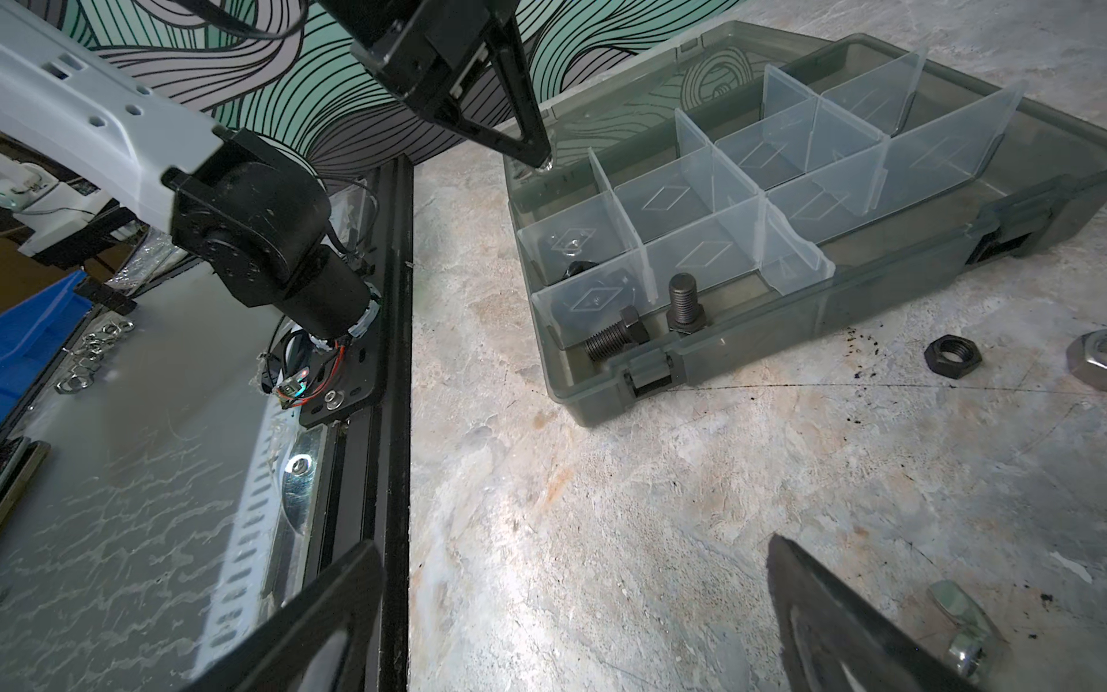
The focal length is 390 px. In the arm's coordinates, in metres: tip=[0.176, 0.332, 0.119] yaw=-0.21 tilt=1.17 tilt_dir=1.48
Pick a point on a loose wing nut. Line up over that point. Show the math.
Loose wing nut: at (961, 624)
Going straight down, the gripper lands at: (633, 615)
Error right in the picture ≈ 0.123 m
Error up in the picture ≈ -0.008 m
Picture right, in the arm's axes = (cos(yaw), sin(yaw)) = (cos(-0.21), sin(-0.21)) = (0.978, -0.208)
Picture up, in the arm's axes = (-sin(yaw), cos(yaw)) = (0.208, 0.978)
Move = error right × picture right + error up × picture up = 0.123 × (0.978, -0.208) + (-0.008) × (0.208, 0.978) = (0.119, -0.033) m
Goal = tip + move = (0.176, 0.332) + (0.119, -0.033) = (0.295, 0.299) m
Distance to move = √(0.119² + (-0.033)²) = 0.123 m
Lined up before moving (within 0.02 m)? 0.123 ≥ 0.02, so no
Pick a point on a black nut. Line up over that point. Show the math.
Black nut: at (952, 356)
Going straight down, the gripper lands at: (633, 615)
Error right in the picture ≈ 0.177 m
Error up in the picture ≈ 0.097 m
Picture right, in the arm's axes = (cos(yaw), sin(yaw)) = (cos(-0.21), sin(-0.21)) = (0.978, -0.208)
Picture up, in the arm's axes = (-sin(yaw), cos(yaw)) = (0.208, 0.978)
Move = error right × picture right + error up × picture up = 0.177 × (0.978, -0.208) + 0.097 × (0.208, 0.978) = (0.193, 0.058) m
Goal = tip + move = (0.176, 0.332) + (0.193, 0.058) = (0.369, 0.390) m
Distance to move = √(0.193² + 0.058²) = 0.202 m
Lined up before moving (within 0.02 m)? 0.202 ≥ 0.02, so no
